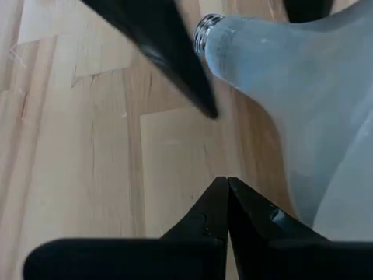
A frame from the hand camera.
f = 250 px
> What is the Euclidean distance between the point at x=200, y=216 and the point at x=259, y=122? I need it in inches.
2.7 in.
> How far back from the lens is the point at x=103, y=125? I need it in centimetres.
13.8 cm.
